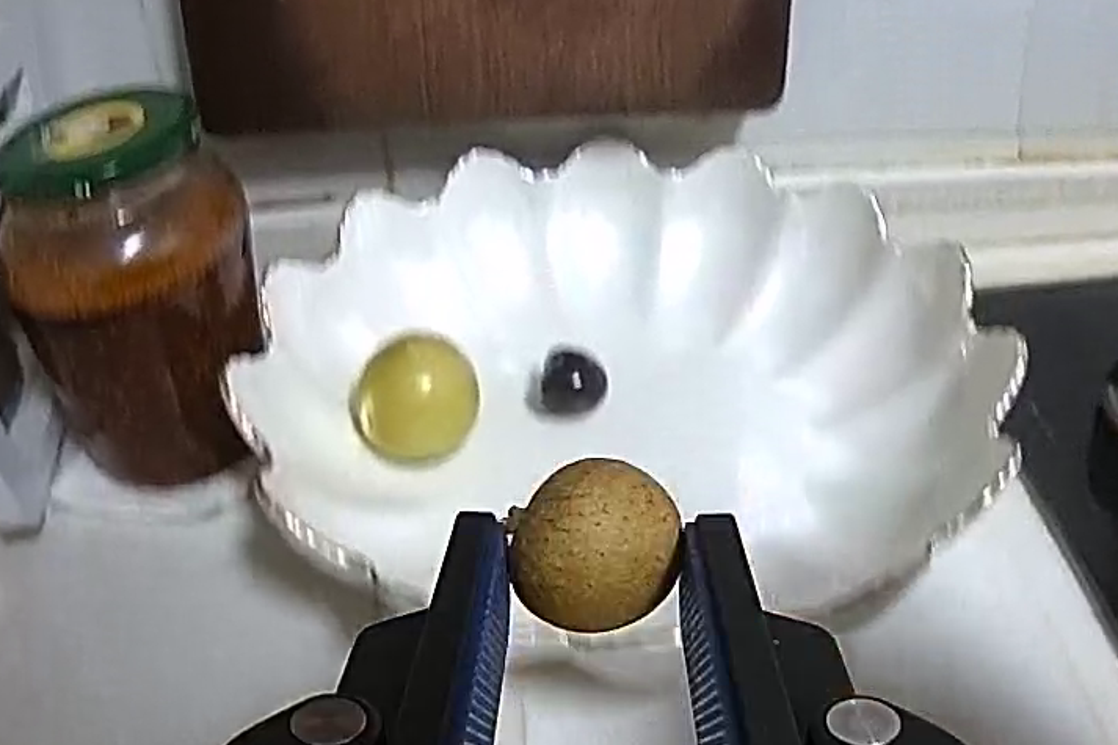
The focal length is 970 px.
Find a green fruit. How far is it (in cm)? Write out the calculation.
Pixel: (416, 402)
Edge pixels: (370, 447), (463, 354)
Apparent size = sqrt((463 - 370)**2 + (447 - 354)**2) = 132 px
True size ~ 5.0 cm
Distance from the camera = focal length * true size / apparent size = 970 * 5.0 / 132 = 36.7 cm
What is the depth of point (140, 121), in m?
0.322
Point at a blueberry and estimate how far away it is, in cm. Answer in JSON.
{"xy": [573, 380], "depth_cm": 38.3}
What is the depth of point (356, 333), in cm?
39.1
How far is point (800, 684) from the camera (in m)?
0.085
